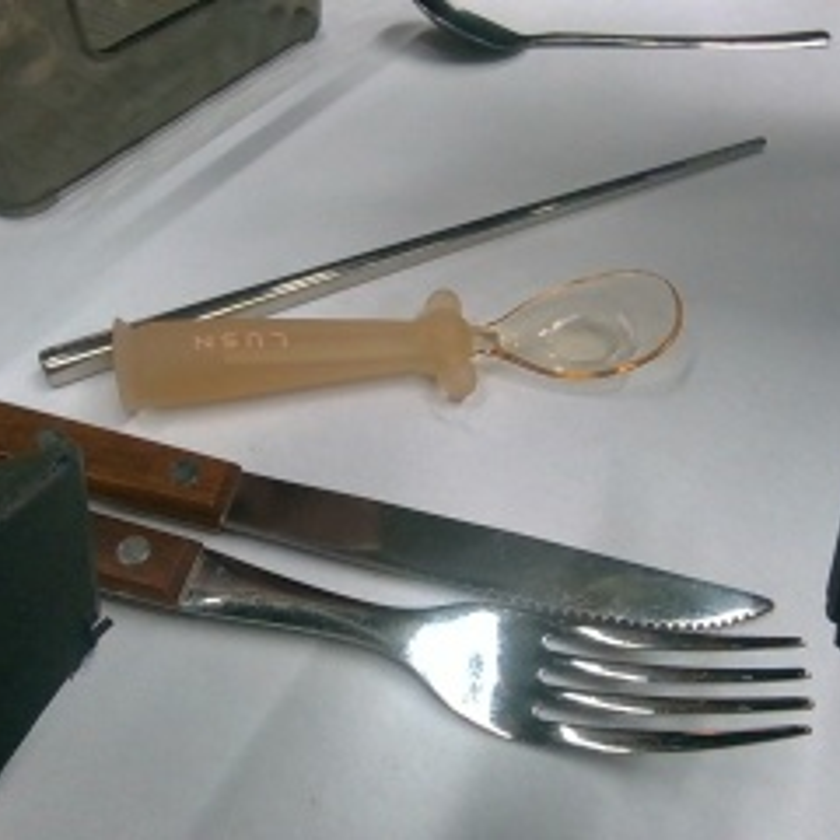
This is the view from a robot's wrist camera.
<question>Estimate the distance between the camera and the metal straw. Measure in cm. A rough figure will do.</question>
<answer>17 cm</answer>
